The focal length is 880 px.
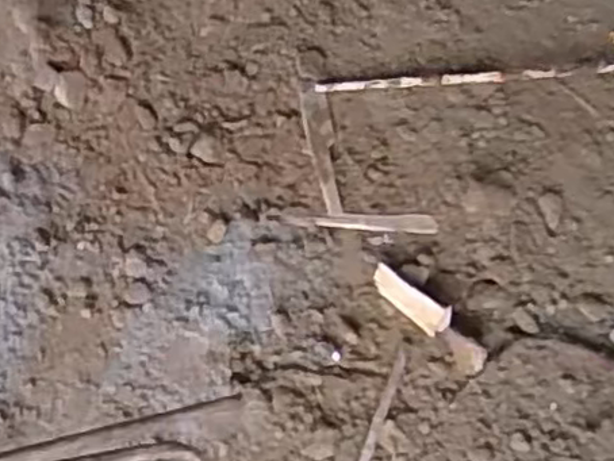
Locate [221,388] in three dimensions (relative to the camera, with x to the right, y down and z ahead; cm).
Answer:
(-6.3, 11.6, 64.9)

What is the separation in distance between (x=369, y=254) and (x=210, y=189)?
0.450 ft

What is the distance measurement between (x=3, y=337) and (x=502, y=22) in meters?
0.471

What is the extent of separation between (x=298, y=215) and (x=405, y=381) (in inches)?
6.07

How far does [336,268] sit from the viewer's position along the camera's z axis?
676 mm

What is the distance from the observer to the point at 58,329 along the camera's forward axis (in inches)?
26.34

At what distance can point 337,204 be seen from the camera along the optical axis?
2.273ft

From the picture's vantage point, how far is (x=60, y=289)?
677 millimetres

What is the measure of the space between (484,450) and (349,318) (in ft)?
0.452

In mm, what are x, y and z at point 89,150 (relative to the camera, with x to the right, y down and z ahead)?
(-173, -64, 711)

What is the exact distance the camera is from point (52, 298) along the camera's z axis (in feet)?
2.216

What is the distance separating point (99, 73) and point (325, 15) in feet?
0.634

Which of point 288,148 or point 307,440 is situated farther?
point 288,148

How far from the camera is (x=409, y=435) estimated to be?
0.634m

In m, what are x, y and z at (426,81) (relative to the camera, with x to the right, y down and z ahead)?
(0.099, -0.122, 0.715)

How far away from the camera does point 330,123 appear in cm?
71.3

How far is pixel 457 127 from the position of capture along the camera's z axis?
70.3 centimetres

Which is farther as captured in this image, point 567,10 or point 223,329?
point 567,10

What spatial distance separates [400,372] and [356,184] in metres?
0.153

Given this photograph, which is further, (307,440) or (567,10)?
(567,10)

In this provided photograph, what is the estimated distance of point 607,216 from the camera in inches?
26.60
